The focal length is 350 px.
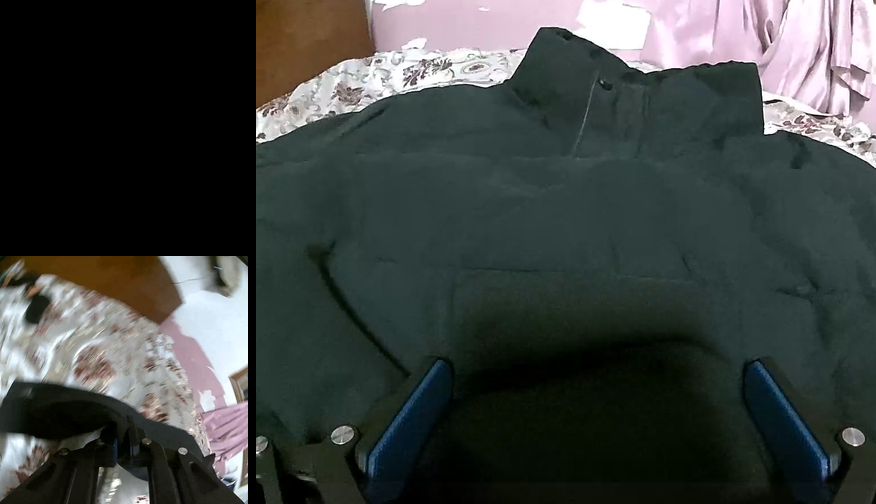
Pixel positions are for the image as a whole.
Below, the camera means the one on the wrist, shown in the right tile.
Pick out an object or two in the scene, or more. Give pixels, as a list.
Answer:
- dark puffy jacket (593, 219)

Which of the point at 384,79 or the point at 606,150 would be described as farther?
the point at 384,79

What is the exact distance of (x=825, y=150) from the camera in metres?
0.209

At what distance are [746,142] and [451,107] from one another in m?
0.232

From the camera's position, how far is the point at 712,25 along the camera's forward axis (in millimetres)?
733

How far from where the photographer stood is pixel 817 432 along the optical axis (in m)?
0.057

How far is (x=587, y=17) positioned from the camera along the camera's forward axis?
0.873m

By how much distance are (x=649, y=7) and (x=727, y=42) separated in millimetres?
248

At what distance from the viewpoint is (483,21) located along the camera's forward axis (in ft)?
3.142

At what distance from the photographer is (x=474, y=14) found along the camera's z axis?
0.948 meters

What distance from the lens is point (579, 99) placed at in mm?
266

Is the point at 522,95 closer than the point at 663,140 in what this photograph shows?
No

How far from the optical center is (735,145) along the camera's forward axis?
225 millimetres

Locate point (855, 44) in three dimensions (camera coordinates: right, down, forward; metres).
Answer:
(0.764, -0.581, 0.563)

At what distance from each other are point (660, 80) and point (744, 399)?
27.7 centimetres

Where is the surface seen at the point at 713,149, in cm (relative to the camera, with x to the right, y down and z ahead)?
(10.3, -7.4, 22.3)

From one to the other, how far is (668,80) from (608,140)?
3.59 inches

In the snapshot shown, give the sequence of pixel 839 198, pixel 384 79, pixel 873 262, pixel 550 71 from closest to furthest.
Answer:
pixel 873 262 → pixel 839 198 → pixel 550 71 → pixel 384 79
